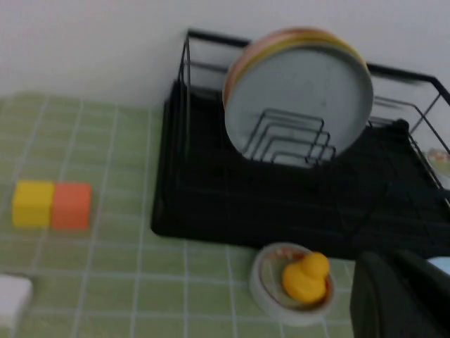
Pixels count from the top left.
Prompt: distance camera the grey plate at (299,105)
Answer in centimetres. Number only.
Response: 56.1

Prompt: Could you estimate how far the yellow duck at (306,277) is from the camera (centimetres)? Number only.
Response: 47.2

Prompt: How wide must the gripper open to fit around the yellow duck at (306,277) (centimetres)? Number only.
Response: 5.0

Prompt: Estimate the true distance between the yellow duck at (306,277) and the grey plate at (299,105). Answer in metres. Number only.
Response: 0.224

